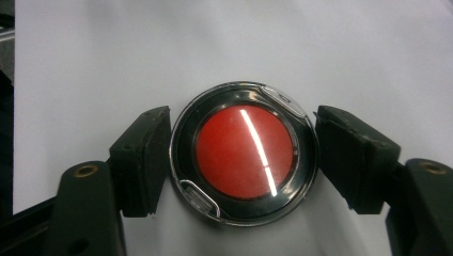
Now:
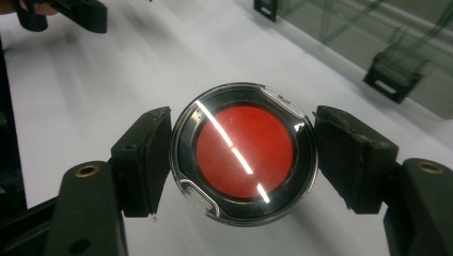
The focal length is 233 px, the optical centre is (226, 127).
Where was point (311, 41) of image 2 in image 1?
out of view
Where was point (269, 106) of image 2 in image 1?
moved
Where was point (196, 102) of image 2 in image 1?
moved
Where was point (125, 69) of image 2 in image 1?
[232, 21]
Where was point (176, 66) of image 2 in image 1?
[327, 53]
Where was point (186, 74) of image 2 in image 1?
[344, 74]
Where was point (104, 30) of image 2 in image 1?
out of view
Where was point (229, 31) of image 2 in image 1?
[422, 27]
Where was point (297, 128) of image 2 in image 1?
moved
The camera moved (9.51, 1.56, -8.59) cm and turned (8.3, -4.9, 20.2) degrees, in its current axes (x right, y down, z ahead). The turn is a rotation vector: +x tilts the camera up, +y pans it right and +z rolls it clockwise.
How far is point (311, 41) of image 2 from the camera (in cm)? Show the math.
In image 1: out of view, so can't triangulate
Depth by eye ≈ 18.8 cm
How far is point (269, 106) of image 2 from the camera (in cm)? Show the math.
In image 1: it moved, so can't triangulate
Depth by eye ≈ 9.1 cm
